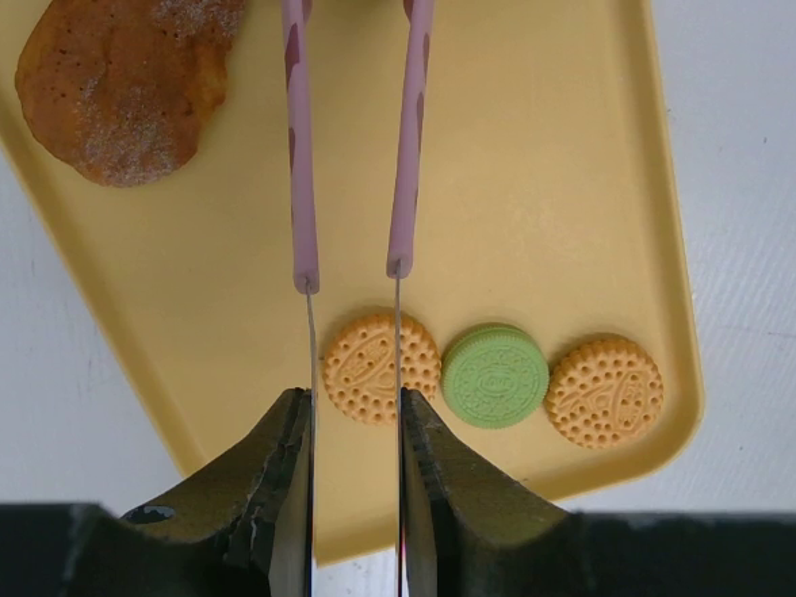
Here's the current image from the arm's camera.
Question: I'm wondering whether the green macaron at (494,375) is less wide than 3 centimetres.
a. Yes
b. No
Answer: b

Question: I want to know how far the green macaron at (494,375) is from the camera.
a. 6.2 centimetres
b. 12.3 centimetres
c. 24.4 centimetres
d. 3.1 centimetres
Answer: c

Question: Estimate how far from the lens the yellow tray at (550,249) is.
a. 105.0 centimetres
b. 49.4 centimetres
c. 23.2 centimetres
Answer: c

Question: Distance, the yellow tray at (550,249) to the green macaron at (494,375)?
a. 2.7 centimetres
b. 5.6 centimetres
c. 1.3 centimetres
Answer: b

